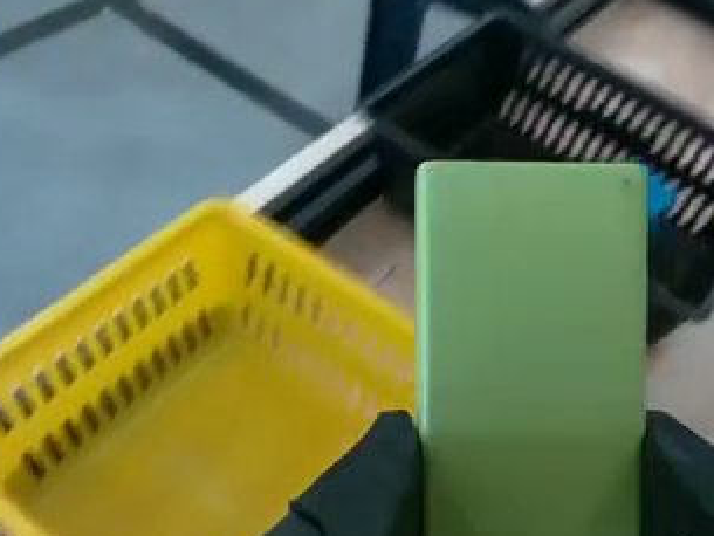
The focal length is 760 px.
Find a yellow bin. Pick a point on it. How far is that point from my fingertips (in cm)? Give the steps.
Where the fingertips would meet: pixel (528, 455), depth: about 11.0 cm
Yellow bin: pixel (150, 410), depth: about 25.6 cm
Forward = object depth - fingertip depth = 25.6 - 11.0 = 14.6 cm
Right of the fingertips: about -11.4 cm
Down from the fingertips: about 1.1 cm
Straight-line distance = sqrt(forward^2 + right^2 + down^2) = sqrt(14.6^2 + (-11.4)^2 + 1.1^2) = 18.6 cm
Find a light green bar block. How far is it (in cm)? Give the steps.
Position in the image: (527, 373)
Edges: (415, 397), (644, 397)
Span in pixels = 644 - 415 = 229 px
Real span: about 3.1 cm
Depth = focal length * real span / span in pixels = 760 * 3.1 / 229 = 10.3 cm
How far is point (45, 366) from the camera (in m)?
0.213
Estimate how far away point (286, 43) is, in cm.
177.9
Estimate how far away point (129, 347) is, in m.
0.240
